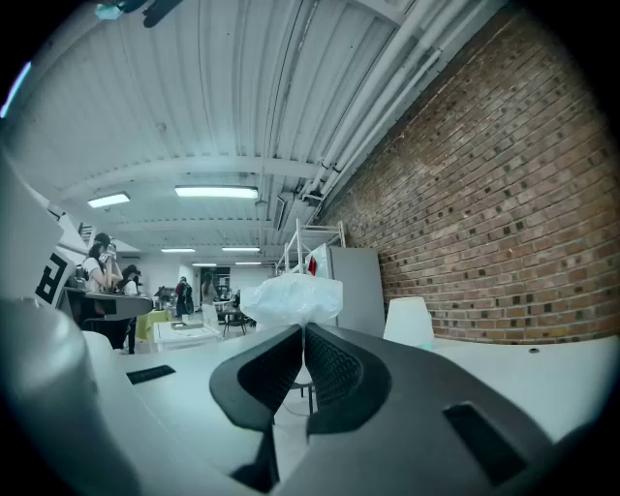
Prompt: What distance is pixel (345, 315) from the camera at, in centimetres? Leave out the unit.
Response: 104.3

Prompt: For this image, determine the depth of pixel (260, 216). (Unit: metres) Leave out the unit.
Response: 3.119

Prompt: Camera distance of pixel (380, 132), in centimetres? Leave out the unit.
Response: 115.3

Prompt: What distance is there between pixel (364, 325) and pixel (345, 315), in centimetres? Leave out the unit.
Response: 21.3

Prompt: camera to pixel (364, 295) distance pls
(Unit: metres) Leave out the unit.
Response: 1.134

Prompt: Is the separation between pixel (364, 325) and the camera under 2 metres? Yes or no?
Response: Yes.

